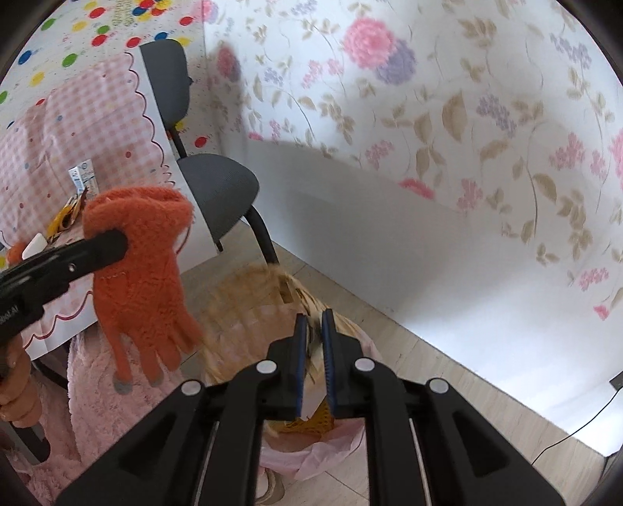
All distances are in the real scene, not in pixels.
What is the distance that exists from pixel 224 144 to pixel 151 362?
2.801 ft

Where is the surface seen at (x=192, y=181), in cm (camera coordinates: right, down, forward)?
(-18.8, -12.9, 33.4)

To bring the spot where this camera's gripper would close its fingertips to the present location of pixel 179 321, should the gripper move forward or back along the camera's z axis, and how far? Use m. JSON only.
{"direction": "forward", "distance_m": 0.035}

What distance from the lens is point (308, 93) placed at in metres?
0.431

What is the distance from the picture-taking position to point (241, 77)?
0.522m

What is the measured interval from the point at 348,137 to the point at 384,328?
0.530 m

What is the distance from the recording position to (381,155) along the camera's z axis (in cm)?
41.5

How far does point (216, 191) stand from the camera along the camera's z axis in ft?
0.994

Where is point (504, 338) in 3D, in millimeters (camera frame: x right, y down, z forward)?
(457, 179, 406)

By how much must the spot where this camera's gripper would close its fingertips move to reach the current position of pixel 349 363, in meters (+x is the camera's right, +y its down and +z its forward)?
(0.013, 0.001, -0.046)

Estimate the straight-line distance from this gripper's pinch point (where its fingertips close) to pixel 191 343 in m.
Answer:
0.117

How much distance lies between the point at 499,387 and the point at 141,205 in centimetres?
86.9

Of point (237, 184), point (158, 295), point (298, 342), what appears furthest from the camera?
point (237, 184)

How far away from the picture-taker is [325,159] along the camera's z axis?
0.522 meters

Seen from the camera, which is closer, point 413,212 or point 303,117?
point 413,212

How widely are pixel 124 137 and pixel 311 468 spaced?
2.343 feet

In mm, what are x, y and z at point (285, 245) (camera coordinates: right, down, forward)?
(-96, -63, 899)

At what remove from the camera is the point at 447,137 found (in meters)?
0.305

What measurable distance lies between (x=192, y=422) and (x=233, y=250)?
3.041ft

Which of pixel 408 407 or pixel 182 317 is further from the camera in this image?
pixel 182 317

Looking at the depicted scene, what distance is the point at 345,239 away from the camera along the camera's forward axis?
0.636 m

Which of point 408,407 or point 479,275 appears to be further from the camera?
point 479,275

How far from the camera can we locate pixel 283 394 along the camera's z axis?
70mm

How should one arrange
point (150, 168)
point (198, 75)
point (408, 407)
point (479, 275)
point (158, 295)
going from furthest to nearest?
1. point (198, 75)
2. point (150, 168)
3. point (479, 275)
4. point (158, 295)
5. point (408, 407)

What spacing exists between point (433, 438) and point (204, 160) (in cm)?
49.8

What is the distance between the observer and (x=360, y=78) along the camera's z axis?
33.8 cm

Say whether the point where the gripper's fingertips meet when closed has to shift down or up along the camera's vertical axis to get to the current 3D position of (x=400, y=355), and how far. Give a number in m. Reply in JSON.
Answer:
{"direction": "down", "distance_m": 0.228}
